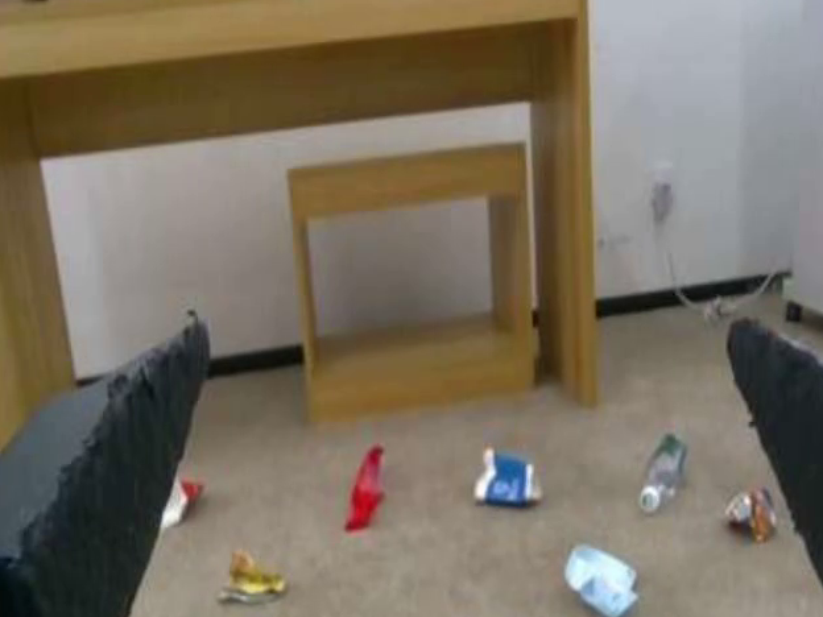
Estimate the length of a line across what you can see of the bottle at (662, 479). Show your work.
Real size ≈ 13.8 cm
Edges: (652, 512), (677, 438)
Size in pixels = √((677 - 652)² + (512 - 438)²) = 78 px
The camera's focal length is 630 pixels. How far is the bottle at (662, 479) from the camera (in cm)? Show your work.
Distance = focal length · real size / size in pixels = 630 · 13.8 / 78 = 111.5 cm
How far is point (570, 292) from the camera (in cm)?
152.7
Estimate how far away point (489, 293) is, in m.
2.054
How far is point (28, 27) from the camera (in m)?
1.217
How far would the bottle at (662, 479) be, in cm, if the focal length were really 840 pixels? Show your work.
Distance = focal length · real size / size in pixels = 840 · 13.8 / 78 = 148.6 cm
